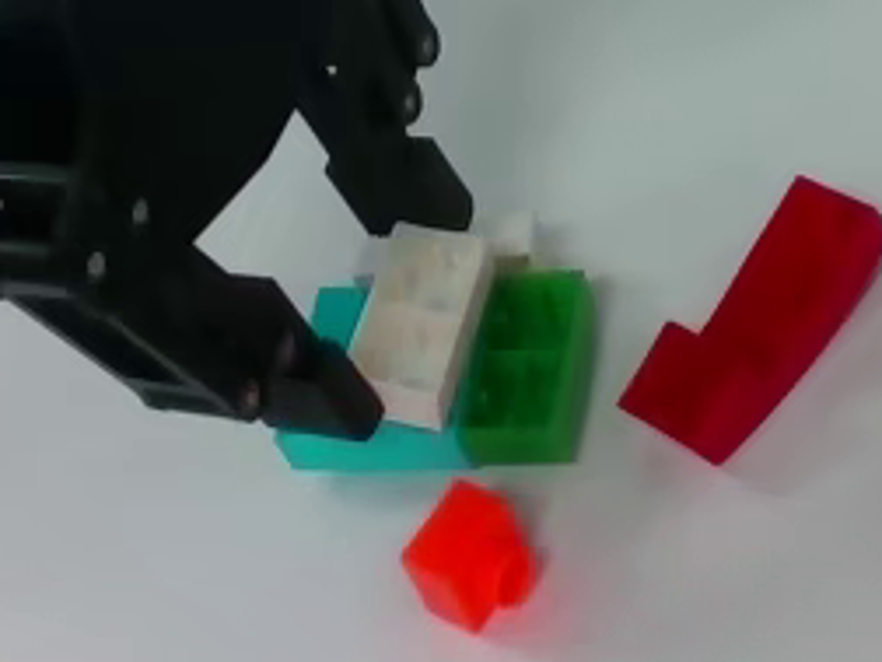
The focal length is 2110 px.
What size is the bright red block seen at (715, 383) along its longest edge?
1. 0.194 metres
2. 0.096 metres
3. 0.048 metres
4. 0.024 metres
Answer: 3
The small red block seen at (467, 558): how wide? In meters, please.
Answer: 0.017 metres
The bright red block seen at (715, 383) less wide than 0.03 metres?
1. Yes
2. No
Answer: 1
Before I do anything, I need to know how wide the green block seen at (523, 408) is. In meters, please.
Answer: 0.019 metres
